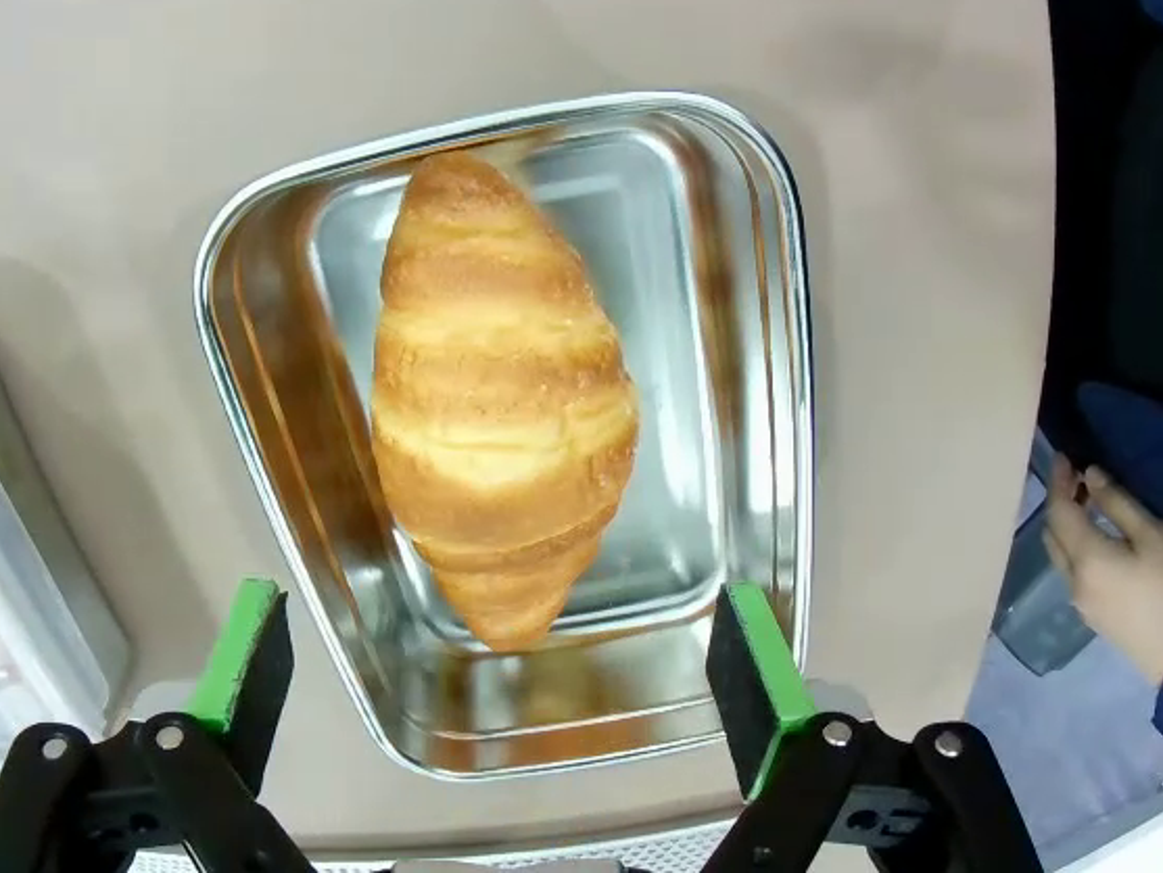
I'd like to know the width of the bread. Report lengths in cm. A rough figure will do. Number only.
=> 7
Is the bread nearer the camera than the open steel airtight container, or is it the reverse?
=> bread
